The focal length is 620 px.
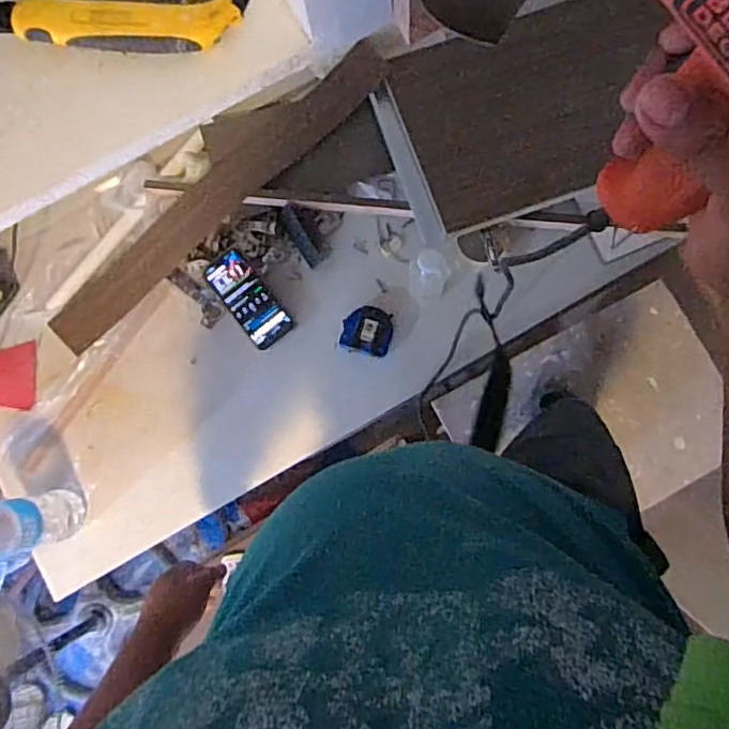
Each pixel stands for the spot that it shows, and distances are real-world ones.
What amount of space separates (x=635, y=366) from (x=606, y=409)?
12.9 centimetres

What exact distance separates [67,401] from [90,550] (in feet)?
0.776

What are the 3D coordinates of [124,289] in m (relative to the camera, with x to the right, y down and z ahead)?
(-0.384, -0.121, 1.022)

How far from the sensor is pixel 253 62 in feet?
1.405

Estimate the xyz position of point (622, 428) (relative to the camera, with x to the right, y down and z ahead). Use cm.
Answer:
(58.3, 14.4, 138.1)

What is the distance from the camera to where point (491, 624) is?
26.8 centimetres

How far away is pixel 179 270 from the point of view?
3.329 ft

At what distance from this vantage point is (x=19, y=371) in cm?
104.6

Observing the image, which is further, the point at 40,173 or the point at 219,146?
the point at 219,146

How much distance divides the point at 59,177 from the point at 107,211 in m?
0.651

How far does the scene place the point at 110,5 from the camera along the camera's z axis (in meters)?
0.405

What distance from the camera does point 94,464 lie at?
3.360 ft

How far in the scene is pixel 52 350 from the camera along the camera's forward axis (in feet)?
3.367

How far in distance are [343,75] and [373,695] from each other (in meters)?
0.996

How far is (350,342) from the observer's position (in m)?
0.995

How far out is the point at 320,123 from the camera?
40.83 inches

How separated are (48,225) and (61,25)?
70.8 centimetres

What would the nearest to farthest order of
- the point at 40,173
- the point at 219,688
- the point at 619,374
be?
the point at 219,688 → the point at 40,173 → the point at 619,374

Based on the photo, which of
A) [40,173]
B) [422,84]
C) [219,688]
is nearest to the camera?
[219,688]

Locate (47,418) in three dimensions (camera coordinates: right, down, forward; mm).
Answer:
(-506, 85, 1030)

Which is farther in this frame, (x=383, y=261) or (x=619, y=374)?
(x=619, y=374)

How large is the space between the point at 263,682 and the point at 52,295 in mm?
934

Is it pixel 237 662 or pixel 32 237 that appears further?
pixel 32 237
